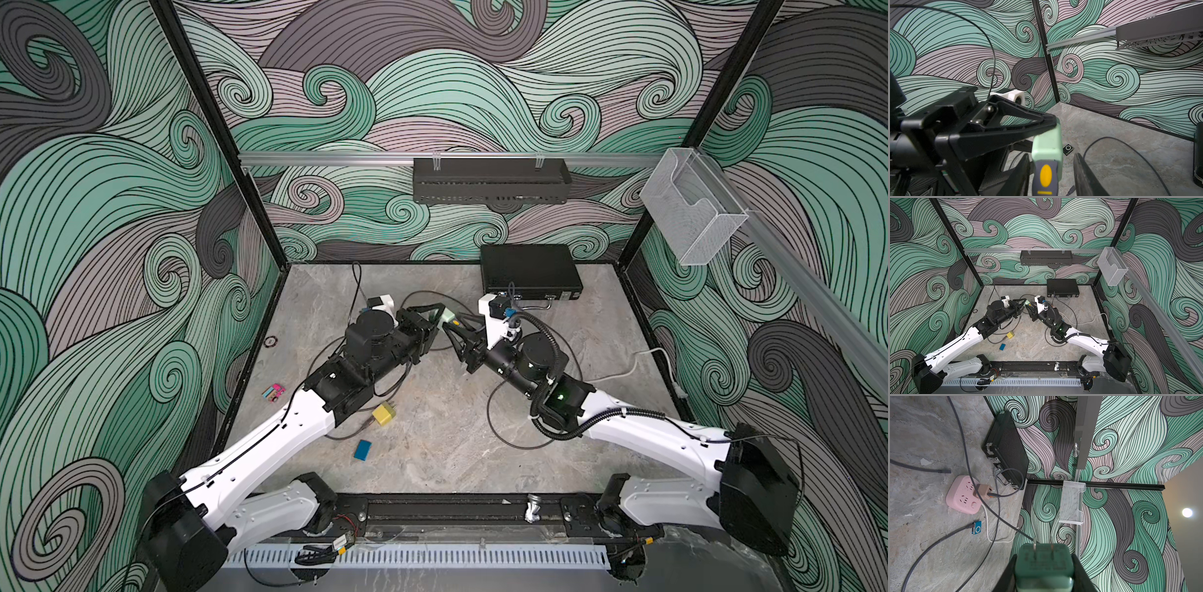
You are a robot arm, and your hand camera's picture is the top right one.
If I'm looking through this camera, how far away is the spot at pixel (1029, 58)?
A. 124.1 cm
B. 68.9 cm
B. 68.9 cm
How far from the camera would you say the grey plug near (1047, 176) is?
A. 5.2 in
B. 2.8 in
B. 2.8 in
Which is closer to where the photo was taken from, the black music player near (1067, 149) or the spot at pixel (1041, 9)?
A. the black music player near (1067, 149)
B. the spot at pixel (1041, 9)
A. the black music player near (1067, 149)
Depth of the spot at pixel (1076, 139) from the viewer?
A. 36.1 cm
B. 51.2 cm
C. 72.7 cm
B. 51.2 cm
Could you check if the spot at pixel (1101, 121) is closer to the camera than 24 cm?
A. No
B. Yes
A. No
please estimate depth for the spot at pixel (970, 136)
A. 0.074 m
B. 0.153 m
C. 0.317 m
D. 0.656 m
A. 0.074 m
